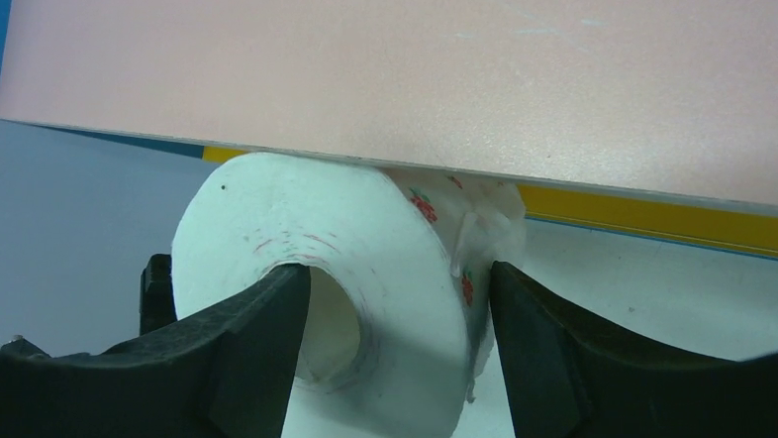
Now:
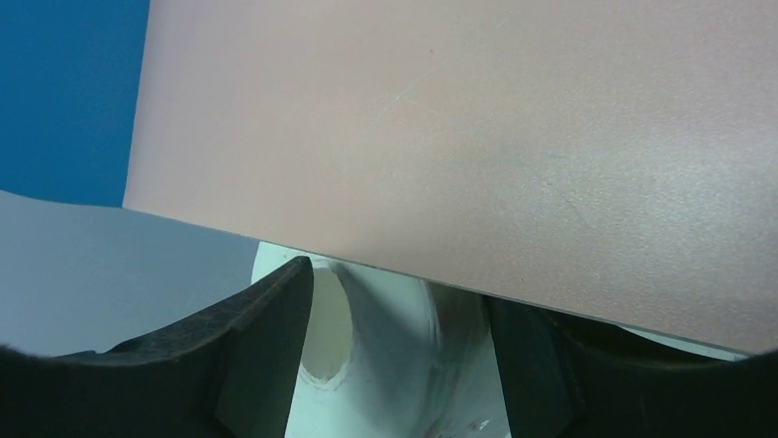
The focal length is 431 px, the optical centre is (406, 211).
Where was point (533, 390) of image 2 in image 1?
on the gripper
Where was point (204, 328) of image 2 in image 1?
on the gripper
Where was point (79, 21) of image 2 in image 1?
out of view
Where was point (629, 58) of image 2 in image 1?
out of view
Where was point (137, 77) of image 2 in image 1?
out of view
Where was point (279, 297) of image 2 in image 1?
on the gripper
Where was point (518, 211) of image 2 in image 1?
[554, 83]
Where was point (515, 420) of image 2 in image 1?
on the gripper
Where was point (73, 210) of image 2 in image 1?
out of view
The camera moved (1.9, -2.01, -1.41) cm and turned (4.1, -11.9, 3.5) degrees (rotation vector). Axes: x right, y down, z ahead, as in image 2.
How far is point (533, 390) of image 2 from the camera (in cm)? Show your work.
Same point in image 1: it moves with the camera, so can't triangulate
Estimated depth ~ 9.4 cm
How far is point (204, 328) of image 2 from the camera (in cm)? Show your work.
Same point in image 1: it moves with the camera, so can't triangulate
Estimated depth ~ 8.2 cm
